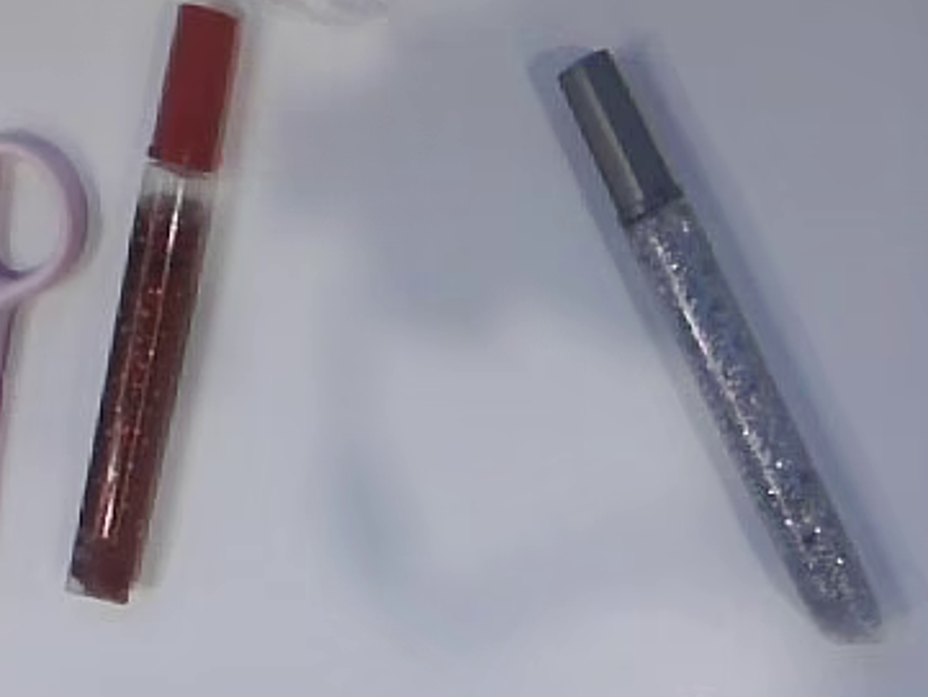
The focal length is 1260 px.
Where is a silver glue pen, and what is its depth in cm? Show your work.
Position in the image: (726, 374)
Edge pixels: (582, 59), (858, 636)
Apparent span = sqrt((858 - 582)^2 + (636 - 59)^2) = 640 px
Actual span ≈ 12.8 cm
Distance from the camera = focal length * actual span / apparent span = 1260 * 12.8 / 640 = 25.2 cm
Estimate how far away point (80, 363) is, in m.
0.288
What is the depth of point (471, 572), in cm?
28.0
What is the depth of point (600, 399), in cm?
26.9
